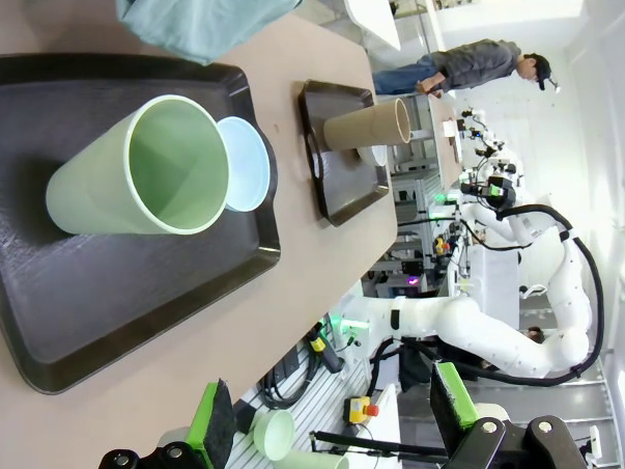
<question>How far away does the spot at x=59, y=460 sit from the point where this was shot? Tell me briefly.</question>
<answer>The depth is 24.9 centimetres.</answer>
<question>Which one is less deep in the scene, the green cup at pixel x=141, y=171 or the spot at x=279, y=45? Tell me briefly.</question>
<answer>the green cup at pixel x=141, y=171</answer>
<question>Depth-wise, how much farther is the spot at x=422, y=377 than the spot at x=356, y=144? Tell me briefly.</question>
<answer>by 166.9 centimetres</answer>
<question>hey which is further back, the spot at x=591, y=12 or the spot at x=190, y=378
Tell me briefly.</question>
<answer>The spot at x=591, y=12 sits farther back.</answer>
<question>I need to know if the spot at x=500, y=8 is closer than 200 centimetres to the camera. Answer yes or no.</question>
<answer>No.</answer>
